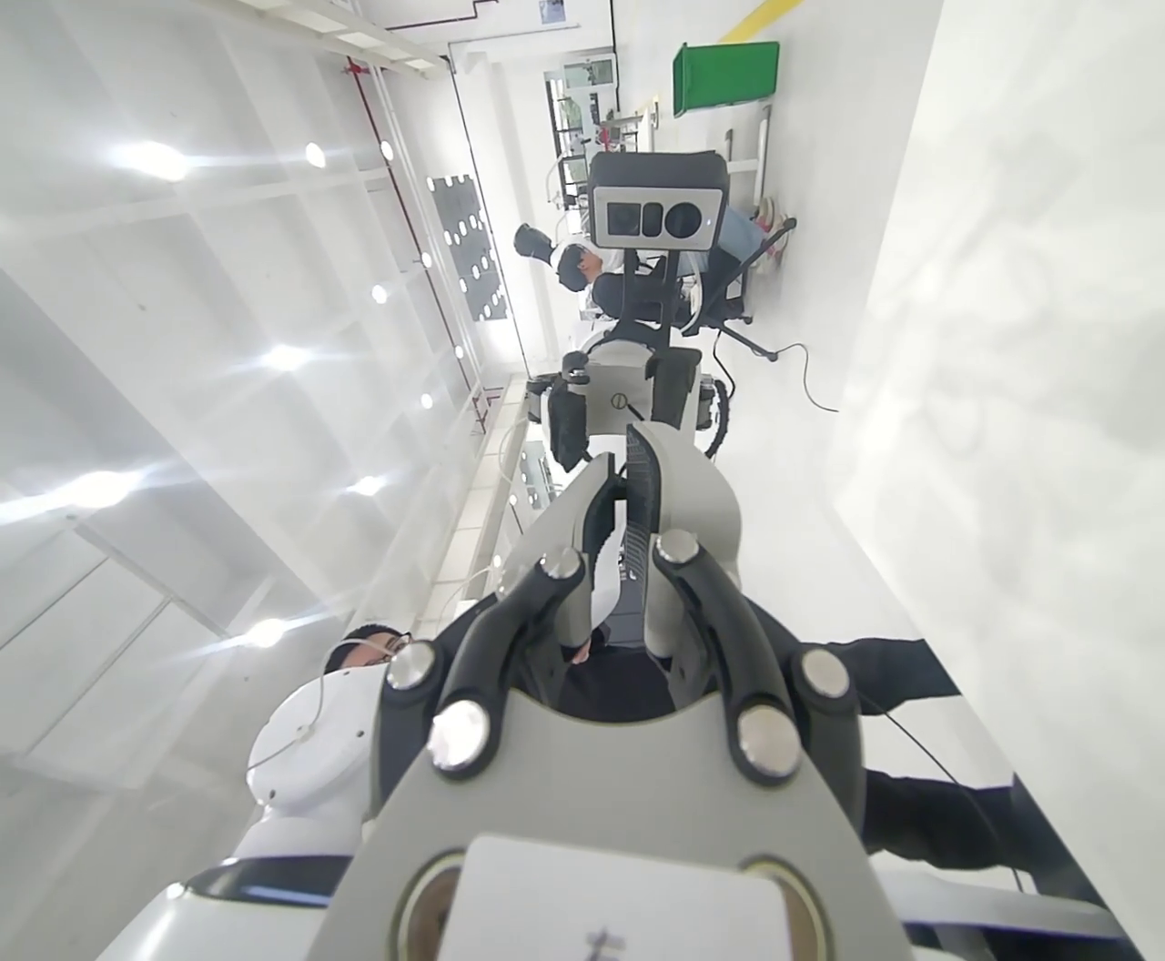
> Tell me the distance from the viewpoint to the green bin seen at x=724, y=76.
191.4 centimeters
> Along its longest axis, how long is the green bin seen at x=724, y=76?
49.0 centimeters
